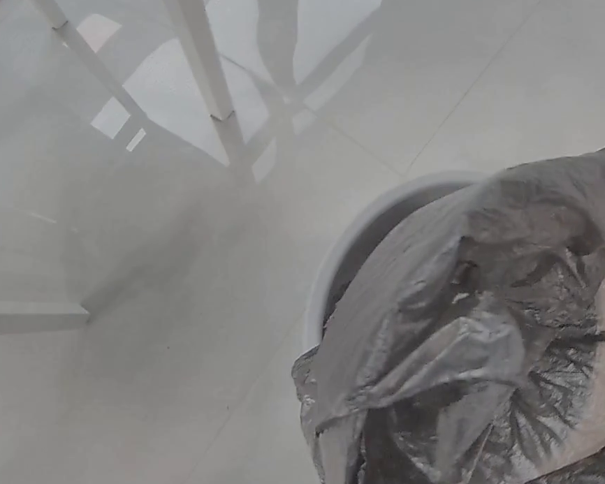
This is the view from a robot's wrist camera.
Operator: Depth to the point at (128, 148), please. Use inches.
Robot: About 19.0 inches.
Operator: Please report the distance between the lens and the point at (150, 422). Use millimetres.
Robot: About 414 millimetres.
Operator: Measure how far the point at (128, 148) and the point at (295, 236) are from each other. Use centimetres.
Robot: About 26.2 centimetres.
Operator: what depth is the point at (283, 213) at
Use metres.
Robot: About 0.469 metres.
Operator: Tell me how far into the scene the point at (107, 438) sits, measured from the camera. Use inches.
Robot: About 16.1 inches.
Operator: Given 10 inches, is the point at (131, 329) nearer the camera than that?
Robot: No.
